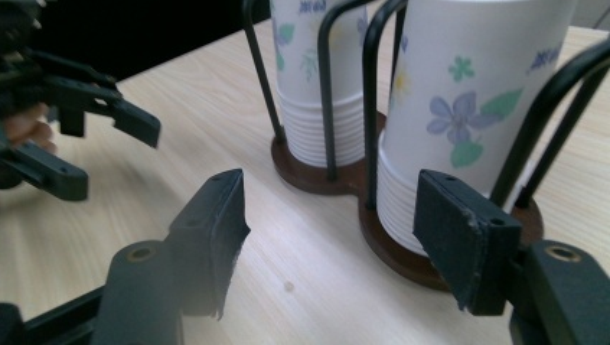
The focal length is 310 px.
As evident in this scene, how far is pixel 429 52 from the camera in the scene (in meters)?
0.115

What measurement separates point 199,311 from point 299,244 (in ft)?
0.444

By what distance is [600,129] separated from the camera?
24.2 centimetres

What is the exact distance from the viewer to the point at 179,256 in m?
0.070

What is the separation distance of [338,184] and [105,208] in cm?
19.3

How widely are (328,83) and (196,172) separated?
0.155m

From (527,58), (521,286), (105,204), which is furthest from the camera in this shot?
(105,204)

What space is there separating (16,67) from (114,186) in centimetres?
11.1

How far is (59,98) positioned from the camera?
0.222 m

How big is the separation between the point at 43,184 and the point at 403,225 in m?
0.200

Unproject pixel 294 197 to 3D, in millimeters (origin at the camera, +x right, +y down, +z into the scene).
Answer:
(-8, 18, 237)

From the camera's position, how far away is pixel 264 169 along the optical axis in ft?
0.867

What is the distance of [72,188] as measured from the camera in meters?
0.173

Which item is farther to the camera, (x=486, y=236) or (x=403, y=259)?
(x=403, y=259)

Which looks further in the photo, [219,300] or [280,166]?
[280,166]

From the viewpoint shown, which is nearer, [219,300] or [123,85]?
[219,300]

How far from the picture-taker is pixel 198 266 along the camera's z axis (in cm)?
7.0

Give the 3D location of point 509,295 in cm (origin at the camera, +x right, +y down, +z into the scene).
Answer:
(4.6, 2.7, 7.0)

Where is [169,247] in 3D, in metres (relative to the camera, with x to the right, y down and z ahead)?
(-0.029, 0.016, 0.068)

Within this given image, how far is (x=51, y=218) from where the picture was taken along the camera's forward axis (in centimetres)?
25.8

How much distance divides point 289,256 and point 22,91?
0.210 meters

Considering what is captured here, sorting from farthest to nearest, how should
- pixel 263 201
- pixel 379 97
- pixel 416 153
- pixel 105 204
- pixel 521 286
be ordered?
pixel 379 97 > pixel 105 204 > pixel 263 201 > pixel 416 153 > pixel 521 286

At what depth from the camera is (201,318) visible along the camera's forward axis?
0.181 metres
